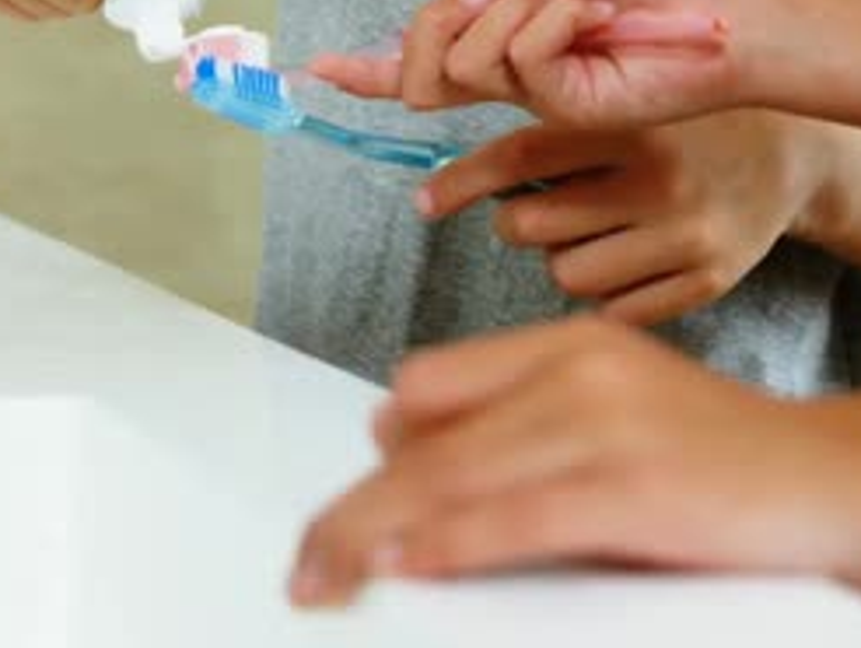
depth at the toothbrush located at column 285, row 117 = 112.7 centimetres
